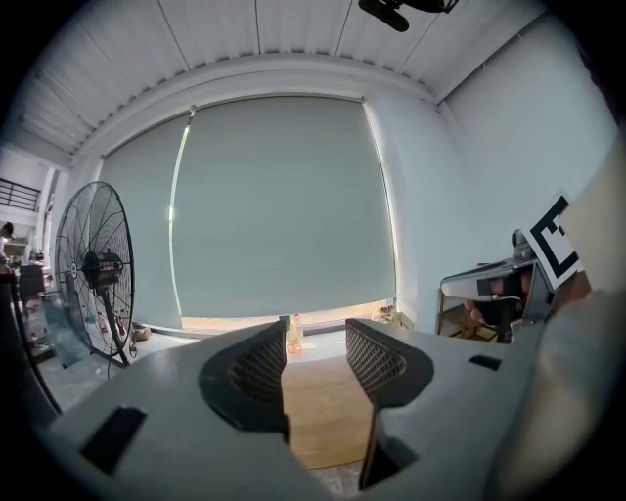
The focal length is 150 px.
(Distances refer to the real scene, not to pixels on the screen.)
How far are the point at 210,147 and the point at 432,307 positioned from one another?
7.201 ft

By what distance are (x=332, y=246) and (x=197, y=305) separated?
110.0 cm

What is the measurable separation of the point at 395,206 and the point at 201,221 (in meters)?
1.483

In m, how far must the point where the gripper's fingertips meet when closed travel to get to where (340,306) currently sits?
1.002

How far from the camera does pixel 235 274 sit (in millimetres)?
934

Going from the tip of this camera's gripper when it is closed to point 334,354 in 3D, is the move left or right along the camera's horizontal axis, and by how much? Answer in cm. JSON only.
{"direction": "right", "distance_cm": 12.1}

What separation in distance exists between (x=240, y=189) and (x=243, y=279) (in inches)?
25.26

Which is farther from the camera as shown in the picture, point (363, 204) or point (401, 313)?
point (363, 204)

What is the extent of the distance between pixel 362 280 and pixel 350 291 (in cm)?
12.0

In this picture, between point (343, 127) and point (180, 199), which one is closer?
point (180, 199)

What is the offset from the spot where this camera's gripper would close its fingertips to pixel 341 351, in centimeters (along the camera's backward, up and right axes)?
(-72.4, -62.3, 17.6)

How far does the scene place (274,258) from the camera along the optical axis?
0.973 m

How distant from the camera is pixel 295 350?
33.16 inches

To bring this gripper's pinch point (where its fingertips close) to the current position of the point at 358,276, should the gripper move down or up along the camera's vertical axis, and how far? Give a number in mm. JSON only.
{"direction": "down", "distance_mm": 155}

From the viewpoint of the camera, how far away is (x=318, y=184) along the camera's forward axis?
3.388 ft

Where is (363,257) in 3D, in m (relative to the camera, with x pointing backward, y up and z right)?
(-1.057, -0.072, 0.369)

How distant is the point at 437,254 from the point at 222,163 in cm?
179.3

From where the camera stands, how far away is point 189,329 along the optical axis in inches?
36.56

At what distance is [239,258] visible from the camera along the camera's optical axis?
941 mm

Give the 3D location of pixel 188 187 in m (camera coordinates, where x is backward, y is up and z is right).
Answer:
(-0.900, 0.479, -0.985)

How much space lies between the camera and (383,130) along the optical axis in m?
1.018

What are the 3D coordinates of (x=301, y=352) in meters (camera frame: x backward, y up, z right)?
(-0.851, -0.693, -0.078)

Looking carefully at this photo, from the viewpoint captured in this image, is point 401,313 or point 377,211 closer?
point 401,313

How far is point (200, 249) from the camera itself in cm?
90.4

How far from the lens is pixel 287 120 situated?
3.356 ft
